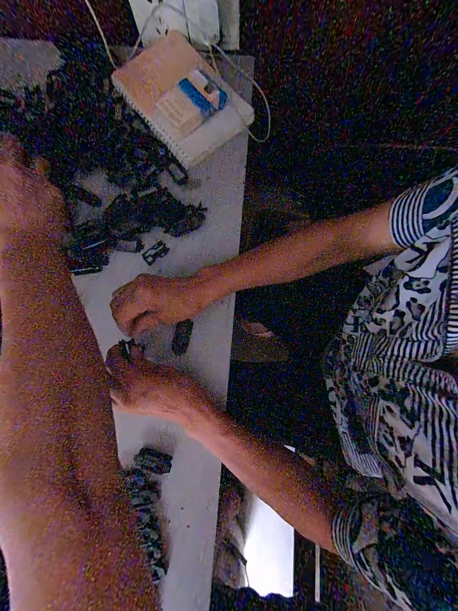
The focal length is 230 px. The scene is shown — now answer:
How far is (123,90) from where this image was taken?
0.384m

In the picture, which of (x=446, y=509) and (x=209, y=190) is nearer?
(x=446, y=509)

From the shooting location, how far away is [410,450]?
0.203m

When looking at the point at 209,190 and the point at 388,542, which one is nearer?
the point at 388,542

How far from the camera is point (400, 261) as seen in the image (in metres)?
0.267

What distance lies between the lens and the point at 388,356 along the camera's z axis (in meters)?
0.243

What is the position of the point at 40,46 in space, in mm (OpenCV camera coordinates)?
(-275, -377, 341)

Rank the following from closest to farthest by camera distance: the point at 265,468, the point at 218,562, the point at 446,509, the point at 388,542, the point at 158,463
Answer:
the point at 446,509
the point at 388,542
the point at 265,468
the point at 158,463
the point at 218,562

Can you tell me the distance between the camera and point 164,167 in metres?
0.374

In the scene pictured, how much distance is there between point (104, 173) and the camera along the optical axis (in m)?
0.369

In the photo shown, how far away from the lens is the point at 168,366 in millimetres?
316

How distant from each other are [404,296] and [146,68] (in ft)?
1.752

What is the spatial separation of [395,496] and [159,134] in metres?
0.543

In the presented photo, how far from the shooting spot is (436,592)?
0.562 feet

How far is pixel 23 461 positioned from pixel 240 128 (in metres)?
0.488

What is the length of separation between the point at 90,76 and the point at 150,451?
22.91 inches

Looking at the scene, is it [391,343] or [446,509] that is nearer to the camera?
[446,509]

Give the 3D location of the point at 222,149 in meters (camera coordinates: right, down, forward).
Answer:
(-0.010, -0.251, 0.377)

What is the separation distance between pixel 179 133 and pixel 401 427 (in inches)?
18.51

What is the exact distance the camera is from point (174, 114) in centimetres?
36.1

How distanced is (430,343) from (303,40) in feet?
1.318

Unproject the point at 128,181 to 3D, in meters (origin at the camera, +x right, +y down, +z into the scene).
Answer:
(-0.160, -0.197, 0.373)

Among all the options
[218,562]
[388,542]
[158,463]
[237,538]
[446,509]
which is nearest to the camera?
[446,509]
